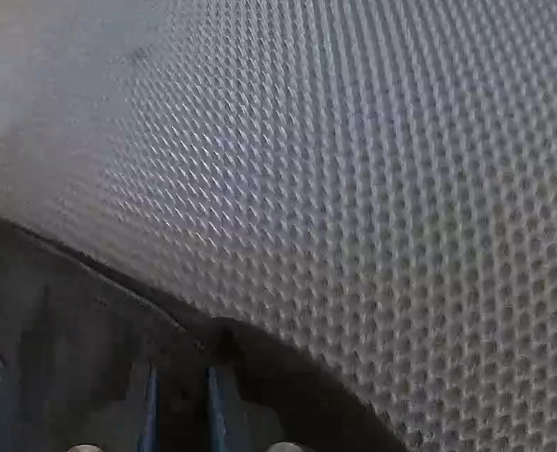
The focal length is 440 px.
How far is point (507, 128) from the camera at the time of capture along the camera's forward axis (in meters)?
0.123

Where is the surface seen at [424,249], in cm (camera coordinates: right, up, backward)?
(4.3, -0.6, -12.5)

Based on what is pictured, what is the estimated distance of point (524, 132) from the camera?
12.1cm

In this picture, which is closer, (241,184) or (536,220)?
(536,220)

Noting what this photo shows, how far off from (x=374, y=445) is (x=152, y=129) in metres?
0.150

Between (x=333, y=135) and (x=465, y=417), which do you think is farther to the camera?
(x=333, y=135)

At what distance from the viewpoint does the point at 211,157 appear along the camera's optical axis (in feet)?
0.541

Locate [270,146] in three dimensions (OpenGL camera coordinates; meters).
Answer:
(-0.002, 0.028, -0.156)

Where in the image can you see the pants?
(53, 336)

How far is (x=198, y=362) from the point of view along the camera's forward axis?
12.2 centimetres

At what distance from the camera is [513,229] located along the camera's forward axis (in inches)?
4.52

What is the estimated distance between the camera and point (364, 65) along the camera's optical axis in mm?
151

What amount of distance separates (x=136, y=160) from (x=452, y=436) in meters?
0.158

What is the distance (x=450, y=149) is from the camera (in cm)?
12.9

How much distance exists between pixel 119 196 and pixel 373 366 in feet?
0.404

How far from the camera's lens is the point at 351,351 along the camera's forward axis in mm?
123

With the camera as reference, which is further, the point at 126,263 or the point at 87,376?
the point at 126,263

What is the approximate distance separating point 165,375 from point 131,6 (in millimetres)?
204
